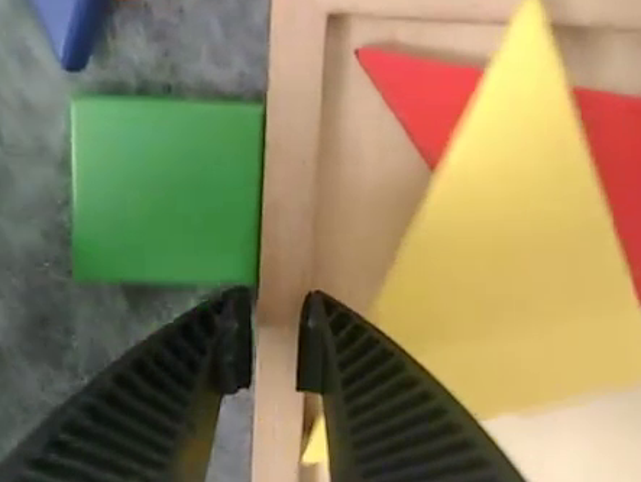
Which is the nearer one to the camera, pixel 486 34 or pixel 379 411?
pixel 379 411

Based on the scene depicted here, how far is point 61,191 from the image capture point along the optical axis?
13.1 centimetres

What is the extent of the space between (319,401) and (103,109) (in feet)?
0.236

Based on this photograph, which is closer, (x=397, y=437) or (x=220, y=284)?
(x=397, y=437)

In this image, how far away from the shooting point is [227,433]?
0.476 feet

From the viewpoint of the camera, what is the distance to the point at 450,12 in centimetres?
11.0

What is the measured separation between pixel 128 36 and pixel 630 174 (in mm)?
95

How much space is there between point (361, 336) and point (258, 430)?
3.5cm

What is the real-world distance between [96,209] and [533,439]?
0.100 metres

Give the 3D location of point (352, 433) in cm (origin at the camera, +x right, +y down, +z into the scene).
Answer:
(0.4, 2.7, 9.2)

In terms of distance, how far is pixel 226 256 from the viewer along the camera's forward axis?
12.3 centimetres

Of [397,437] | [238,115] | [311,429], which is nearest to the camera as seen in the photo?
[397,437]

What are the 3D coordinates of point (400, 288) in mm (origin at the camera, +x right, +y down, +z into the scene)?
(15, 9, 121)

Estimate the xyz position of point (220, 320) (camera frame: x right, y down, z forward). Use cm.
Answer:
(-1.7, 1.3, 11.0)

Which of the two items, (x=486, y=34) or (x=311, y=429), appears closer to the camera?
(x=486, y=34)

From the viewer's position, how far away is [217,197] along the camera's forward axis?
120mm

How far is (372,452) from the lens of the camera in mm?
88

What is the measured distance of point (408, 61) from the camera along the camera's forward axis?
0.112m

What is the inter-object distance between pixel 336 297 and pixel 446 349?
2.3cm

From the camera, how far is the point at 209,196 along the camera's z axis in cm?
12.0

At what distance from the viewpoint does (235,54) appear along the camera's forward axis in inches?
4.81

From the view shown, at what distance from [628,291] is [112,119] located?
96 millimetres

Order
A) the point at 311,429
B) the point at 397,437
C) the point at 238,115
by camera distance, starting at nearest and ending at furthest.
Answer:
the point at 397,437, the point at 238,115, the point at 311,429
